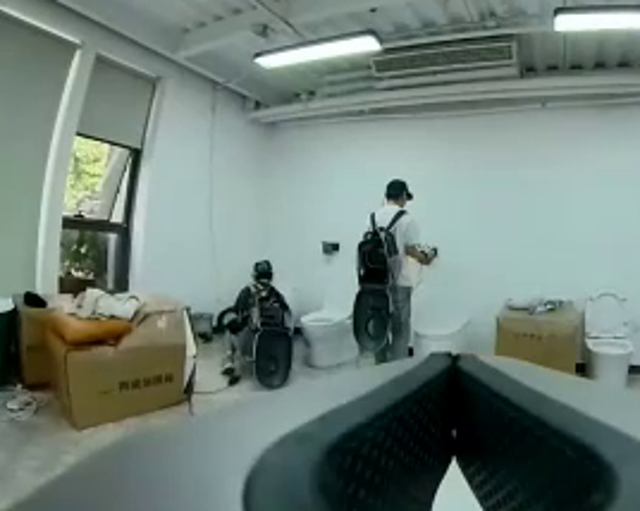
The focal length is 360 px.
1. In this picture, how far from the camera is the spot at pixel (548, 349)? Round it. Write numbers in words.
seven feet
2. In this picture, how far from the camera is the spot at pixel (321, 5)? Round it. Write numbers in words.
seven feet
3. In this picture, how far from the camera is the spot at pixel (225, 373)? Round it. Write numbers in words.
ten feet
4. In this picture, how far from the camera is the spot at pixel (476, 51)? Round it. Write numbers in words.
seven feet
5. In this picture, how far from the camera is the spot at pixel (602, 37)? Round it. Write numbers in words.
six feet
